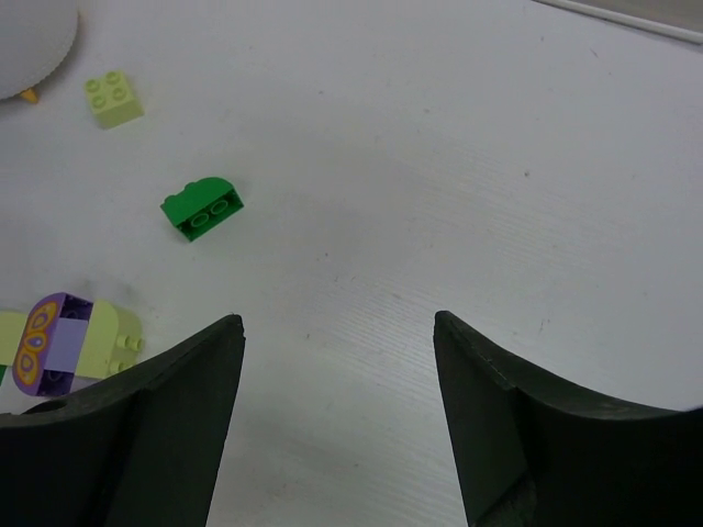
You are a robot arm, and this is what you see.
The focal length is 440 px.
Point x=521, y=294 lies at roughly 30.1cm from the camera.
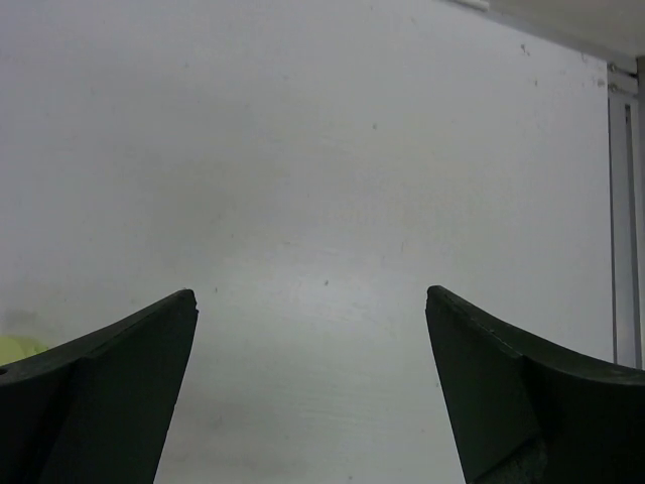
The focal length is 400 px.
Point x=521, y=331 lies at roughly 9.8cm from the camera.
